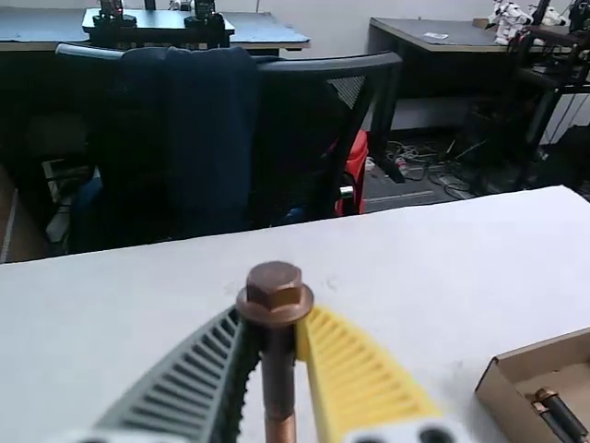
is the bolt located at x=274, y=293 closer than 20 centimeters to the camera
Yes
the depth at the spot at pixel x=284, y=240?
Around 62.1 centimeters.
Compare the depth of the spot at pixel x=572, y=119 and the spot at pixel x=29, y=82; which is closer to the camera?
The spot at pixel x=29, y=82 is nearer the lens.
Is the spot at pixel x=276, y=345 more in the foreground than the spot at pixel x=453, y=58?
Yes
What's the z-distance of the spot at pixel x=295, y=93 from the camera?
I'd say 74.0 centimeters.
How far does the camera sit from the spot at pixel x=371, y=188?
Close to 220.8 centimeters.
